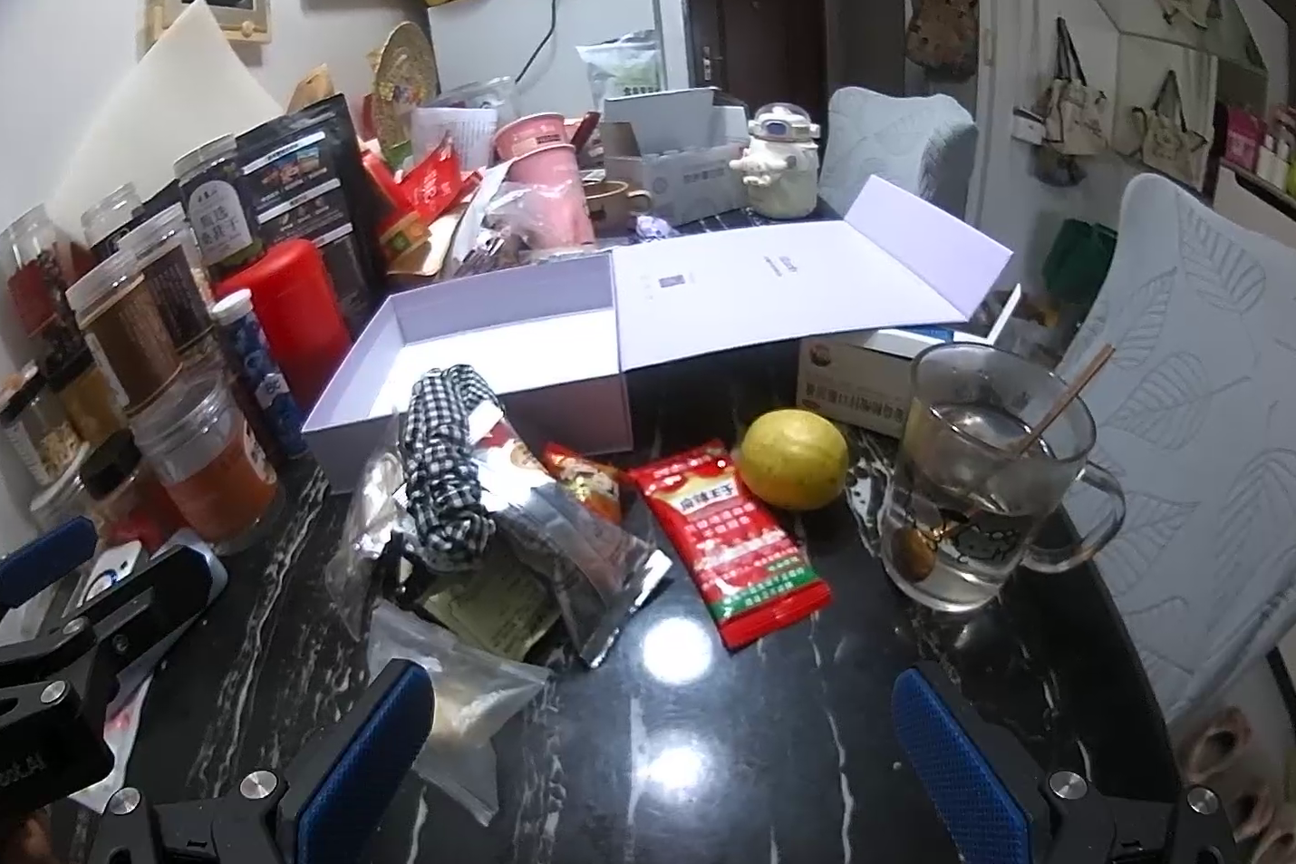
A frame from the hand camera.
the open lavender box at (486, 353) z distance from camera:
0.47 m
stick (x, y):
(1065, 399)
